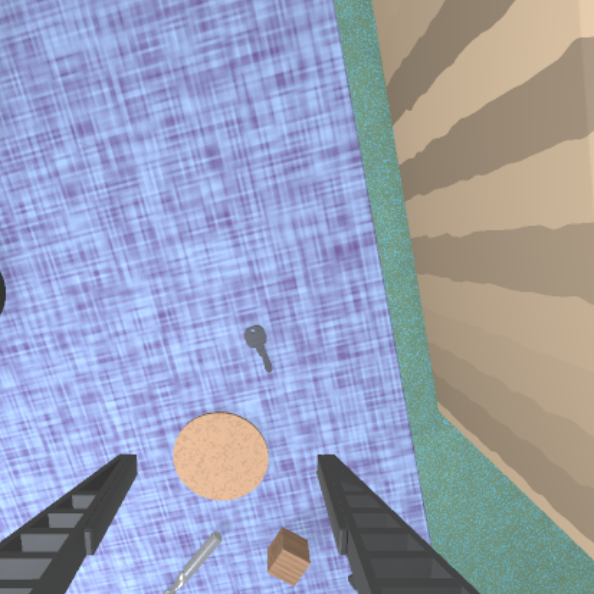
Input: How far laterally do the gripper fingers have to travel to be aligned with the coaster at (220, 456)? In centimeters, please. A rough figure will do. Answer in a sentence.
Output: To line the gripper up with the coaster, it needs to move 3cm left.
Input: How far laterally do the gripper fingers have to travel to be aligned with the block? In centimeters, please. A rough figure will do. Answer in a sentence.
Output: To line the gripper up with the block, it needs to move 4cm right.
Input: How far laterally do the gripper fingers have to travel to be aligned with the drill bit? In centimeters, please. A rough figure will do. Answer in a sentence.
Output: To line the gripper up with the drill bit, it needs to move 6cm left.
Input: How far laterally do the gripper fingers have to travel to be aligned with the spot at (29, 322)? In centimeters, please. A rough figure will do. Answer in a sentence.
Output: To line the gripper up with the spot at (29, 322), it needs to move 21cm left.
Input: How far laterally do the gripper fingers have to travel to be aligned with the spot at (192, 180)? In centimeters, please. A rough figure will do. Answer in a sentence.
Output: To line the gripper up with the spot at (192, 180), it needs to move 5cm left.
